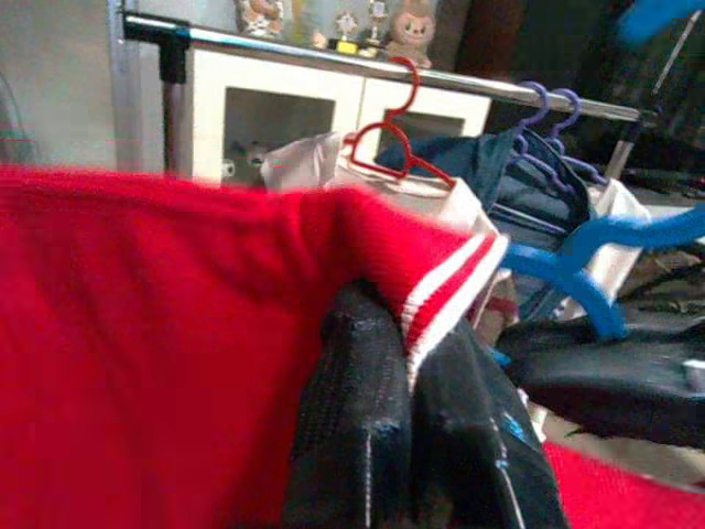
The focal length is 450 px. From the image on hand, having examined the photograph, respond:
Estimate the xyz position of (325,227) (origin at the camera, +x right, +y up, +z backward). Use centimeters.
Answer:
(-0.7, 0.8, -9.3)

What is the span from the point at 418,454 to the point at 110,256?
89mm

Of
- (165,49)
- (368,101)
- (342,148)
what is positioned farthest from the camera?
(368,101)

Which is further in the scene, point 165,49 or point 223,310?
point 165,49

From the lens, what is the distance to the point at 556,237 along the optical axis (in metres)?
0.651

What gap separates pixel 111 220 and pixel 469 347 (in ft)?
0.293

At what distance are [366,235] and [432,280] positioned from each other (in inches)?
0.63

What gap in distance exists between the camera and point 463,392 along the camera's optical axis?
61mm

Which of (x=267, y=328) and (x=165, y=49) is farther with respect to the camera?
(x=165, y=49)

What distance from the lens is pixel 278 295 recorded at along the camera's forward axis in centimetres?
10.3

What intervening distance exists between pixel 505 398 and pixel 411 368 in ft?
0.045

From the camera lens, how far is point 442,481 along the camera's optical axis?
2.33 inches

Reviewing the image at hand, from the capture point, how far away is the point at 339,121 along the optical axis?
38.65 inches

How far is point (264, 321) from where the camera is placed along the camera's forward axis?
105mm

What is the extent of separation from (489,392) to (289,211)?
0.184ft

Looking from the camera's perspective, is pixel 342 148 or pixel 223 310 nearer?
pixel 223 310

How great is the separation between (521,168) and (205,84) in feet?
1.864

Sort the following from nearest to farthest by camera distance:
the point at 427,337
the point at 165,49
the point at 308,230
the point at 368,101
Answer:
the point at 427,337 → the point at 308,230 → the point at 165,49 → the point at 368,101

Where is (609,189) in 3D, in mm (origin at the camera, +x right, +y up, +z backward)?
(424, 128, -751)

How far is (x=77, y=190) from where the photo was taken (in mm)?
105

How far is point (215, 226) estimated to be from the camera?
0.101 m

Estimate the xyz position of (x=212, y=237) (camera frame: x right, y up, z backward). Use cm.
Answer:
(-3.4, 0.6, -10.3)

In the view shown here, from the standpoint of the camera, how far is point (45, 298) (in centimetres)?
11.8
